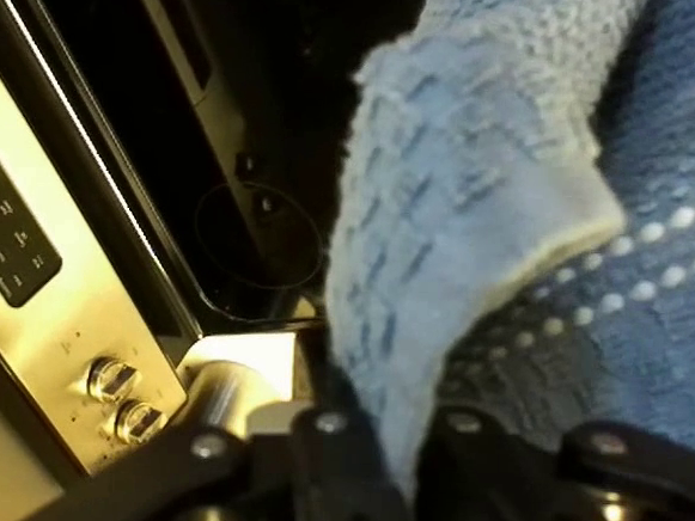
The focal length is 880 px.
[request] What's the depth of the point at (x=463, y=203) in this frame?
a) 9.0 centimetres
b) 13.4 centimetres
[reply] b
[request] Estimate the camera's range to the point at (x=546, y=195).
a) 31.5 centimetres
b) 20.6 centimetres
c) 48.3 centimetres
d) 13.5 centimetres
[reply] d
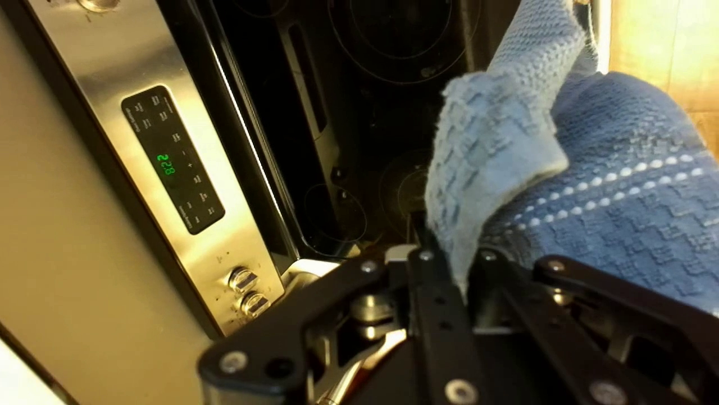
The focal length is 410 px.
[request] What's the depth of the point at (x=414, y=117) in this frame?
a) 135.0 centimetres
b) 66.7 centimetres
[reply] b
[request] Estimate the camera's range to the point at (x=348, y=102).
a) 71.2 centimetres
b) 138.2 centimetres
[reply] a
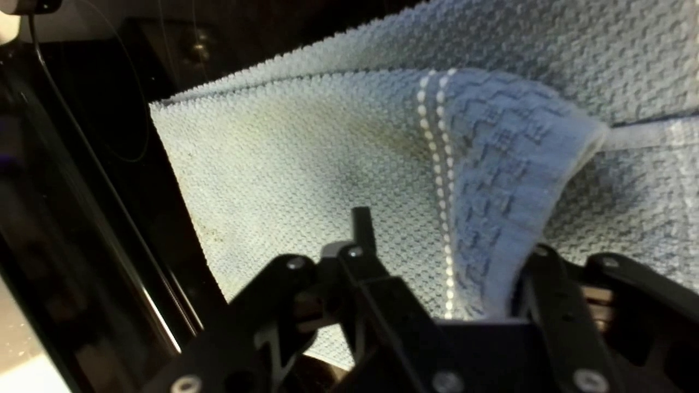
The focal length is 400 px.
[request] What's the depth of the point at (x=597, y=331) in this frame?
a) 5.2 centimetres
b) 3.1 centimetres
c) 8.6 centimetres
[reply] c
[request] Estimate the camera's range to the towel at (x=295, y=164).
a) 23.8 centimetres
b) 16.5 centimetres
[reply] a
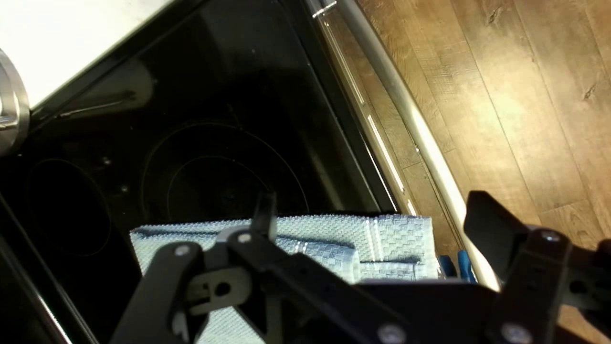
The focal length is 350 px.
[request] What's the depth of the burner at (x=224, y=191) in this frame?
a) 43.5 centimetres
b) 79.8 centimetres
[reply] a
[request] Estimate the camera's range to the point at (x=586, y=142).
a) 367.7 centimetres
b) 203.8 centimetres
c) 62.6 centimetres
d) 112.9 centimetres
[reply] d
